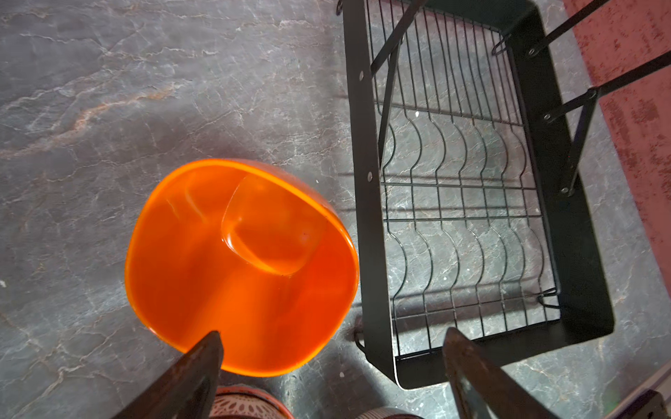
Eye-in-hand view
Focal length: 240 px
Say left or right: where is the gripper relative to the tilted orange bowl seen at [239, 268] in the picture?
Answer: right
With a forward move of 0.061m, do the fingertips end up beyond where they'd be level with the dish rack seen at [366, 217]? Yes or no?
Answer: no
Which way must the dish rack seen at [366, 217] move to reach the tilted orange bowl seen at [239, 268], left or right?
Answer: left
